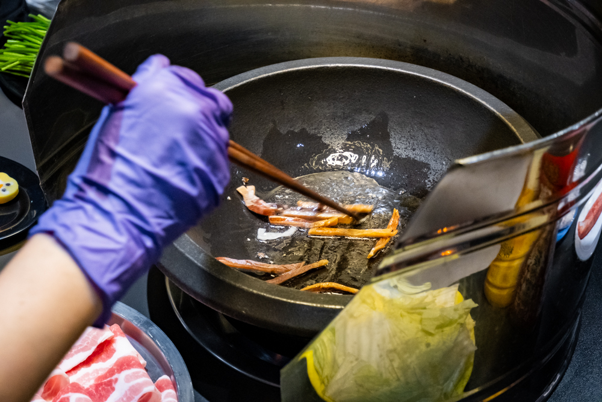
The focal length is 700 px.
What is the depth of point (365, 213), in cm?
72.1
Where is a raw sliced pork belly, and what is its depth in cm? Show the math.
Position in the image: (104, 358)
Endpoints: (71, 381), (129, 342)
Apparent size = √((129 − 71)² + (381 − 342)²) = 70 px
Physical size ≈ 5.8 cm
Distance from the camera = focal length × physical size ÷ apparent size = 700 × 5.8 ÷ 70 = 58.0 cm
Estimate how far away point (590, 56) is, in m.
0.670
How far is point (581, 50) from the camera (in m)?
0.680
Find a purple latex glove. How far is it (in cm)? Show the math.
Position in the image: (143, 178)
Endpoints: (96, 324), (199, 76)
Apparent size = √((199 − 96)² + (324 − 76)²) = 269 px
Physical size ≈ 17.0 cm
Distance from the camera = focal length × physical size ÷ apparent size = 700 × 17.0 ÷ 269 = 44.2 cm
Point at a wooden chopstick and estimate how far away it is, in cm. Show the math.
Position in the image: (118, 88)
Endpoints: (51, 56), (359, 218)
Apparent size = √((359 − 51)² + (218 − 56)²) = 348 px
Physical size ≈ 21.4 cm
Distance from the camera = focal length × physical size ÷ apparent size = 700 × 21.4 ÷ 348 = 43.0 cm
